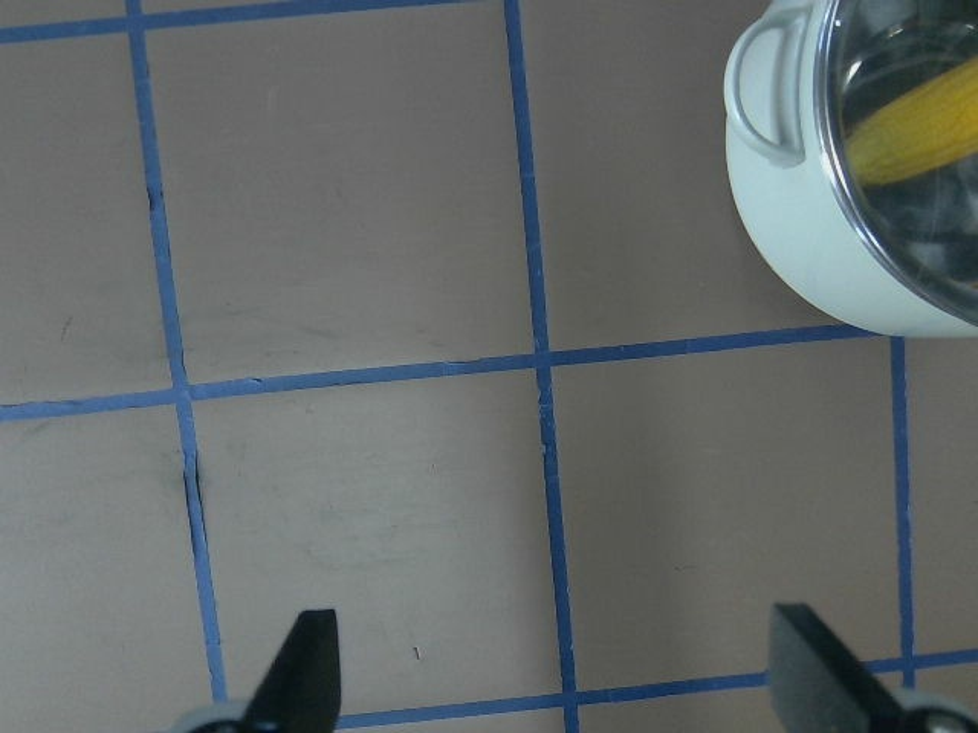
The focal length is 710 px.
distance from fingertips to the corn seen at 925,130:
35.6 centimeters
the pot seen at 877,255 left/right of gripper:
right
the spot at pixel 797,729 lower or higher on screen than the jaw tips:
lower
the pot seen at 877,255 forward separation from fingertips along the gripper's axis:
18.6 centimeters
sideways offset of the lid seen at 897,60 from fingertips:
right 22.7 centimeters
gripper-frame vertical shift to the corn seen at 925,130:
up 16.1 centimeters
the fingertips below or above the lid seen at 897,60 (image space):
below
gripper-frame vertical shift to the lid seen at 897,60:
up 21.2 centimeters
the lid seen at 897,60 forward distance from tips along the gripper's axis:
27.8 centimeters
